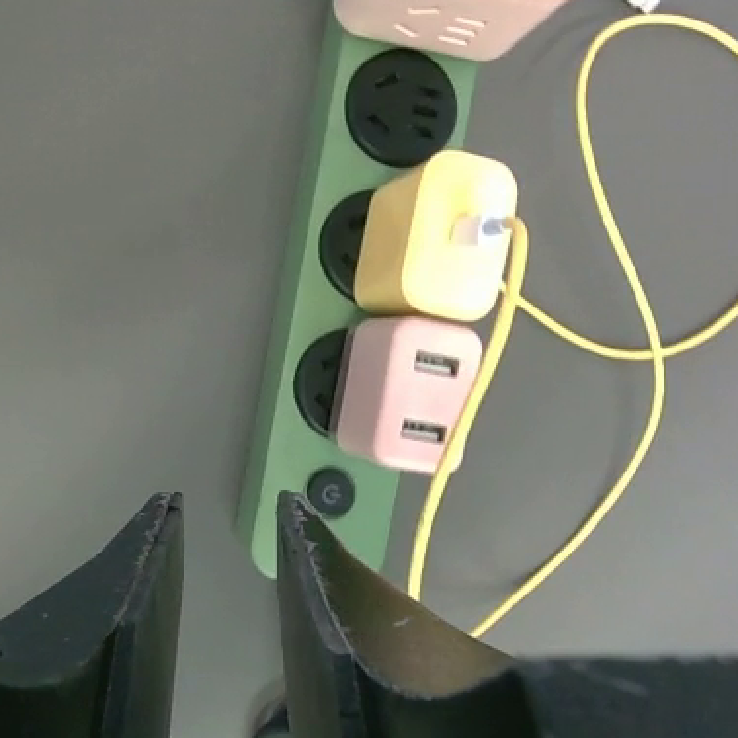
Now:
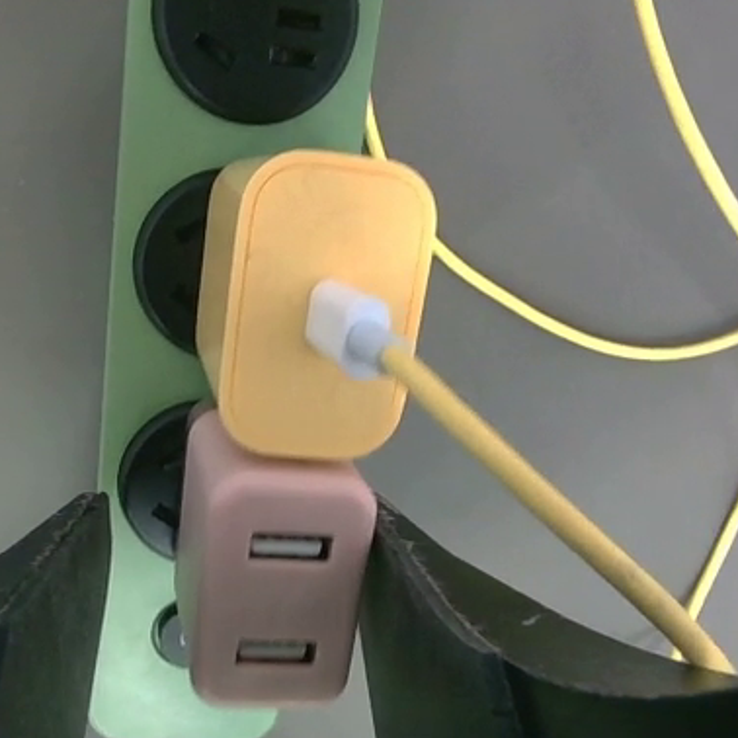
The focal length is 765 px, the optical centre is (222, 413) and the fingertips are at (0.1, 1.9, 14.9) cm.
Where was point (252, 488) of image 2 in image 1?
[417, 328]
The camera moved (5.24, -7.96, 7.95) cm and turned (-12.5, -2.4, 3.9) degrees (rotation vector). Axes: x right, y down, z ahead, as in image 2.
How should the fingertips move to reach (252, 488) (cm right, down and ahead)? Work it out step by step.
In image 1: (417, 328)
Lens distortion: small
Without the rotation = (417, 328) rotated by (12.5, 2.4, -3.9) degrees = (450, 134)
Disparity in y = 134 - 488 = -354 px
Pixels from centre = 134 - 413 = -279 px
Depth = (focal length * move down - pixels from centre * move ahead) / disparity = (765 * (-7.96) - (-279) * 7.95) / (-354) = (-6089.4 - (-2218.05)) / (-354) = -3871.35 / (-354) = 10.9 cm
Right of the camera = (x - centre x) * depth / focal length = (252 - 222) * 10.9 / 765 = 0.4 cm
Down from the camera = (y - centre y) * depth / focal length = (488 - 413) * 10.9 / 765 = 1.1 cm
Offset = (right, down, depth) - fingertips = (0.4, 1.1, 10.9) - (0.1, 1.9, 14.9) = (0.3, -0.8, -4.0) cm
Between the fingers? no
